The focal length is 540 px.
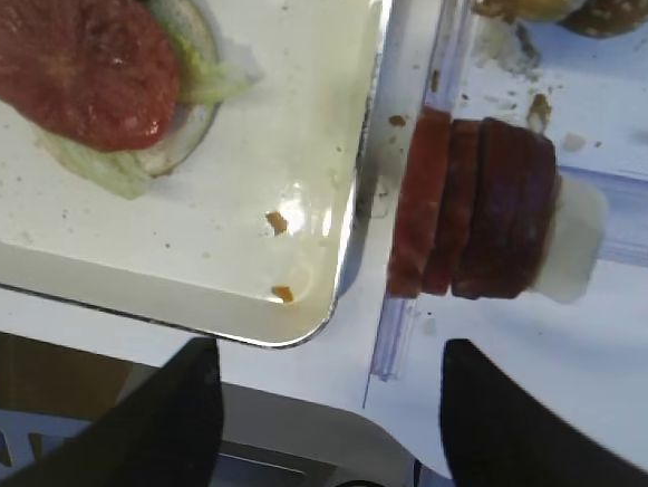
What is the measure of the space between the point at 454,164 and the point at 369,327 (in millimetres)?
107

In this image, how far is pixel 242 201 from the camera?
241 millimetres

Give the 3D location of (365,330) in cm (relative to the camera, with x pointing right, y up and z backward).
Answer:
(1.9, -4.0, -25.1)

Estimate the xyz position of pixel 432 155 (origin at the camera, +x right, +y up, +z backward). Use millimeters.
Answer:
(33, 26, -163)

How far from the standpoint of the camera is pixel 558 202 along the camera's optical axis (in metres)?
0.17

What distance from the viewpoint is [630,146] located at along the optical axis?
211 mm

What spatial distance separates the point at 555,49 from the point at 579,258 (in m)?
0.09

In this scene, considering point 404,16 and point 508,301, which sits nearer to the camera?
point 404,16

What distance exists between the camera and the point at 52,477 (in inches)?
2.76

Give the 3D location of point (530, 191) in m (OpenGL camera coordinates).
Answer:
(0.064, 0.016, -0.168)

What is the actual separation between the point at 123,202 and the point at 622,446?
0.25 m

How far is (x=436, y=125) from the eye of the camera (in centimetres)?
16.9

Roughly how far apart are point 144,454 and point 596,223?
14.3cm

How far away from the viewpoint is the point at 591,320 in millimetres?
232

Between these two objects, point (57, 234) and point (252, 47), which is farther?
point (57, 234)

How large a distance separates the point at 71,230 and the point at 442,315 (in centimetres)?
17.6

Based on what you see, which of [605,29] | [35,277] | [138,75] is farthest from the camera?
[35,277]

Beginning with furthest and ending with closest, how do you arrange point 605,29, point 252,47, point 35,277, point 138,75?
point 35,277, point 252,47, point 138,75, point 605,29

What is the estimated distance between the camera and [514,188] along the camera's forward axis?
0.17 meters

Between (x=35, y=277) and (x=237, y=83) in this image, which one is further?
(x=35, y=277)

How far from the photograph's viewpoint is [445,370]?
115mm

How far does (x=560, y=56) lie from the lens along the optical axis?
0.21 meters
